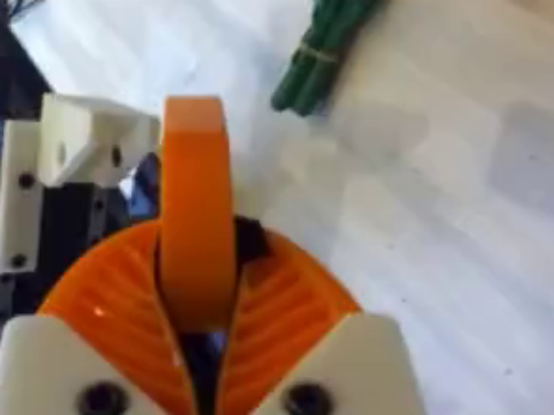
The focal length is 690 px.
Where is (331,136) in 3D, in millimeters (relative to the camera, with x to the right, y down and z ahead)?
(32, -43, 425)

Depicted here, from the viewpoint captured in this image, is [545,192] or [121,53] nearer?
[545,192]

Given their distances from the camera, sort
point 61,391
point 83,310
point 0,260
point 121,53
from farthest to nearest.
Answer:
point 121,53 → point 0,260 → point 83,310 → point 61,391

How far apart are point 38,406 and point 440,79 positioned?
0.930 ft

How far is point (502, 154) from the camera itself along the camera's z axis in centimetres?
33.5

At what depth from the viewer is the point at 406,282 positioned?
15.07 inches

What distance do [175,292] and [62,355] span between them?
3.7cm

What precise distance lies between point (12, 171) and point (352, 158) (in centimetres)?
19.7

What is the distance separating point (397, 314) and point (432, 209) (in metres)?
0.06

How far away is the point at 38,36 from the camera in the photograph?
2.879 feet

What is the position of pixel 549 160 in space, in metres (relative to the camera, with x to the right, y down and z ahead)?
(0.117, -0.020, 0.317)

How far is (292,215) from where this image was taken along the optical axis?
0.46 meters

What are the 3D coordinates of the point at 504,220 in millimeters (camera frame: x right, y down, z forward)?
(104, 6, 335)

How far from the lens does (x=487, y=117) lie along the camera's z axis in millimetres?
341

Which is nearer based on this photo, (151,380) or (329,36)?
(151,380)

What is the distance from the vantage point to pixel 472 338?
1.151 feet

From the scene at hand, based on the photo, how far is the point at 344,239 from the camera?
420mm

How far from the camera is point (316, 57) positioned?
0.40 metres

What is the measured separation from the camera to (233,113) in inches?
20.00

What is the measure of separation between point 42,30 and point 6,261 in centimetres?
63.5

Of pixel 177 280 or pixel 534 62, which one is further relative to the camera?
pixel 534 62

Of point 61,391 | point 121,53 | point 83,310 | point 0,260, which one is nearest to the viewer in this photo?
point 61,391

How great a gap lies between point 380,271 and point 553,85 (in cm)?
13.6
